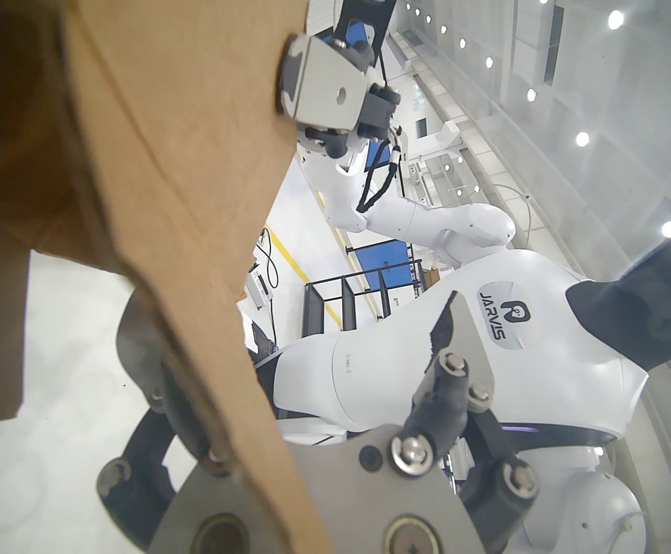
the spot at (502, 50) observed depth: 387 cm.
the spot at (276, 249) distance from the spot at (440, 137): 507 cm.
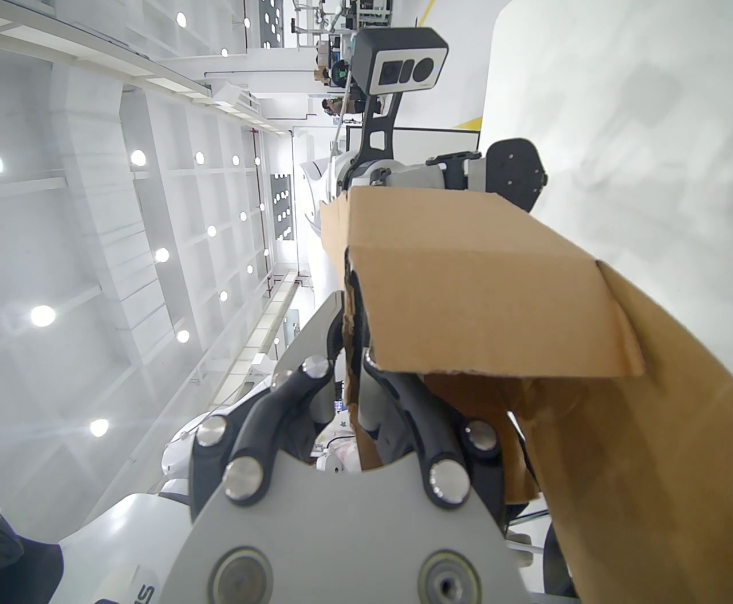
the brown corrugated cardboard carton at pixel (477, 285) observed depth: 8 cm.
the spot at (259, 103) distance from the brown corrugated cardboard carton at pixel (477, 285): 833 cm.
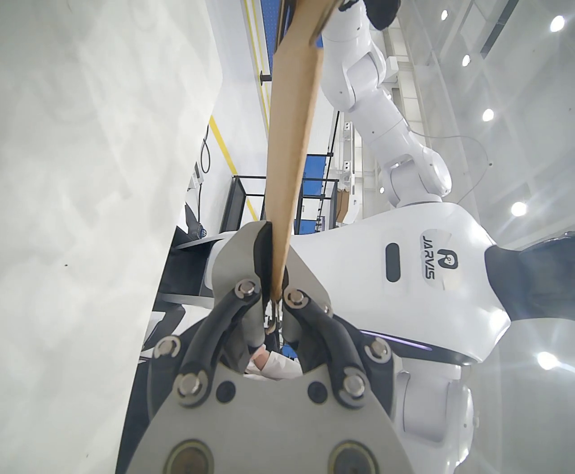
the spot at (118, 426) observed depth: 28 cm.
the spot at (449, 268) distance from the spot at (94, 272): 49 cm.
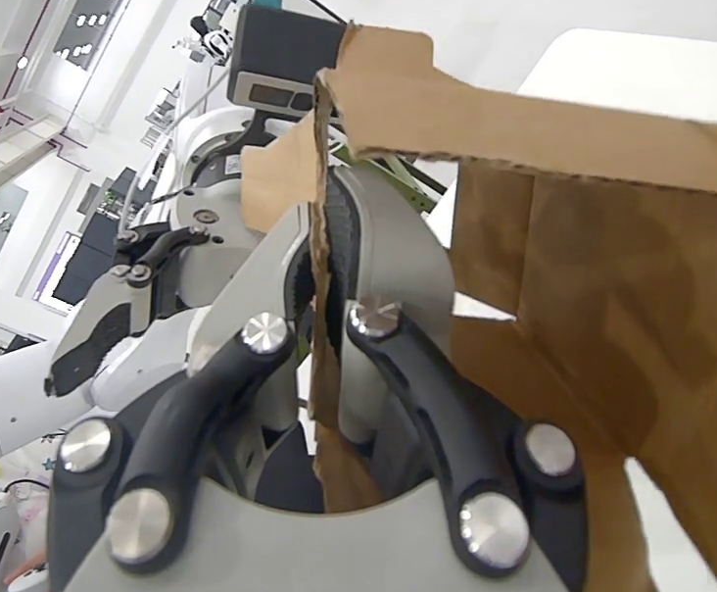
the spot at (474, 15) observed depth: 209 cm.
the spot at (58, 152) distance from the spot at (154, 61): 177 cm.
